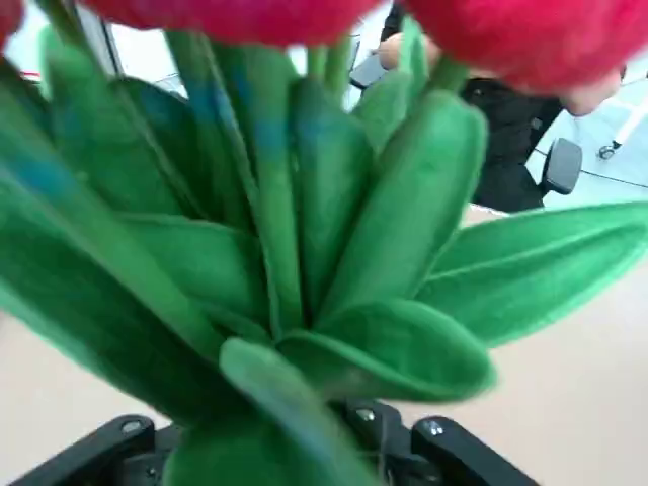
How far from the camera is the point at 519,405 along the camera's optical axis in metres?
0.486

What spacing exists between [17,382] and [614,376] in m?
0.731

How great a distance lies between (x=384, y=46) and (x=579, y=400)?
81.2 cm

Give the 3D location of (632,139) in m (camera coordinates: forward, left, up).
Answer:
(2.016, -1.585, 0.562)

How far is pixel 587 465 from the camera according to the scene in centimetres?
45.8

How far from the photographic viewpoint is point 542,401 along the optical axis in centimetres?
49.3

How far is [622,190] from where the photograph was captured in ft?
5.805

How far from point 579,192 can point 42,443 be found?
6.500ft

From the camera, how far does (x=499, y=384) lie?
49.7 centimetres

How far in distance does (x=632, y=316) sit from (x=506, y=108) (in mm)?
545

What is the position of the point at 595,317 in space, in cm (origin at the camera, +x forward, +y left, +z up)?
(57.9, -40.1, -10.5)

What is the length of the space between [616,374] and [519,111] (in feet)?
2.100

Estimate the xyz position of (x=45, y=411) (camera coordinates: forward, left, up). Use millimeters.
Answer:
(402, 292, -171)

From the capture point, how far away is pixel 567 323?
0.565 metres

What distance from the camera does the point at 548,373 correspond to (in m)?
0.517

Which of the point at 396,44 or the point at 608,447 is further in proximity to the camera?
the point at 396,44

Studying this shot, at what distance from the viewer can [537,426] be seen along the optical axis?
47.4cm

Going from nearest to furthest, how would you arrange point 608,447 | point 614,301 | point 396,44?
point 608,447 < point 614,301 < point 396,44

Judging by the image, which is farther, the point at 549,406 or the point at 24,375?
the point at 549,406

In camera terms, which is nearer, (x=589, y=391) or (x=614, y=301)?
(x=589, y=391)

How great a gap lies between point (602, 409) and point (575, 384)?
4.0 cm

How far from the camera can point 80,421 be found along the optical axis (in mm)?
403

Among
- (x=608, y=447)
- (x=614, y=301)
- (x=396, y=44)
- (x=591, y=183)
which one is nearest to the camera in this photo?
(x=608, y=447)
